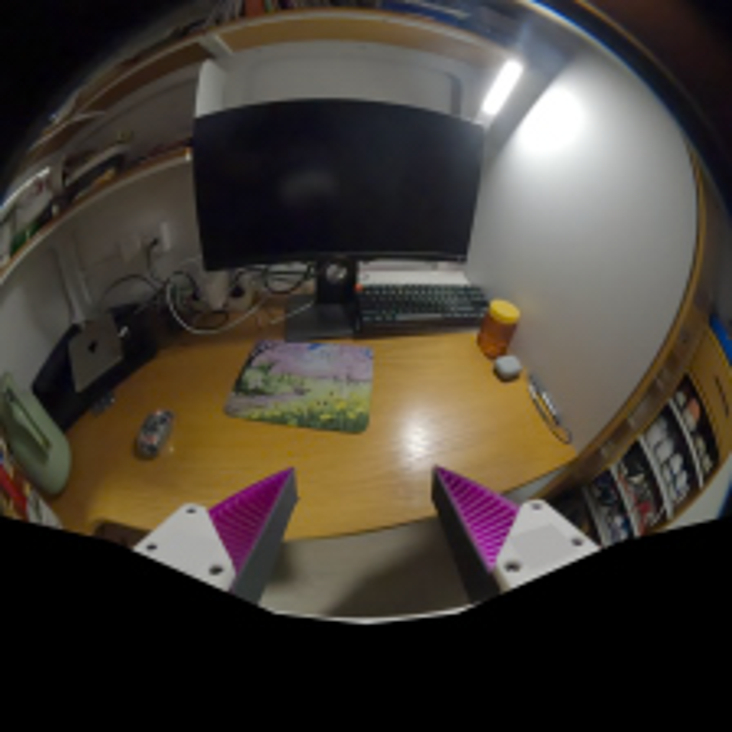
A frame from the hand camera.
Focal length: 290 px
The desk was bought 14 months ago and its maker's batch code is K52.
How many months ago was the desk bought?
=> The desk was bought 14 months ago.
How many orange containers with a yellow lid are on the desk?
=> Just one
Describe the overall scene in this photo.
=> A wooden desk stands against pale walls, with a large dark screen, a keyboard and a colourful flowery mat on it. Cables are tangled towards the back left, and shelves run above the desk. Two gripper fingers with magenta inner faces reach in from the bottom.
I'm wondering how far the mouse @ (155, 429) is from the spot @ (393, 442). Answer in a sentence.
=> That's roughly 16.6 in.
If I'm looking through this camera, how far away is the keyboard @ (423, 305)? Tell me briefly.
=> Approximately 26.3 in.
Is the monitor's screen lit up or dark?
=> The monitor's screen is dark.
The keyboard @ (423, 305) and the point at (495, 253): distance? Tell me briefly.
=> roughly 9.8 in
